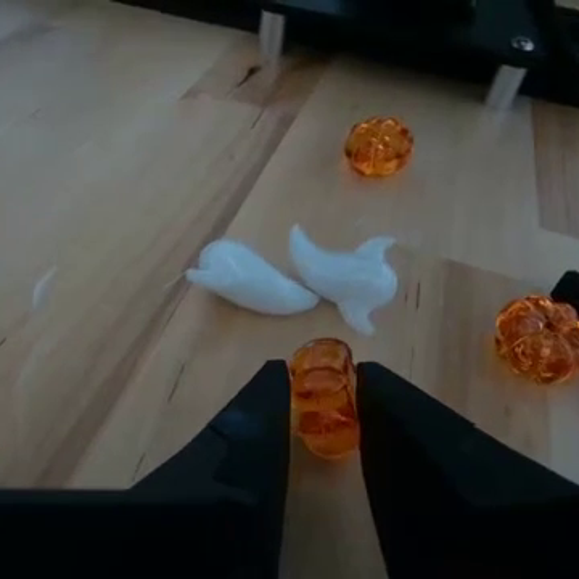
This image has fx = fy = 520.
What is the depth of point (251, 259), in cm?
14.0
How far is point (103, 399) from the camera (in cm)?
11.3
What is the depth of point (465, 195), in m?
0.18
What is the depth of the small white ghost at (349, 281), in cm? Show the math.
Physical span ≈ 2.6 cm
Opposite edges: (299, 275), (396, 288)
Span in the image = √((396 - 299)² + (288 - 275)²) = 98 px
Depth = focal length × physical span / span in the image = 520 × 2.6 / 98 = 13.8 cm
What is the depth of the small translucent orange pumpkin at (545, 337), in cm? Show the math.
Physical span ≈ 2.2 cm
Opposite edges: (545, 296), (545, 383)
Span in the image = 383 - 296 = 87 px
Depth = focal length × physical span / span in the image = 520 × 2.2 / 87 = 13.1 cm
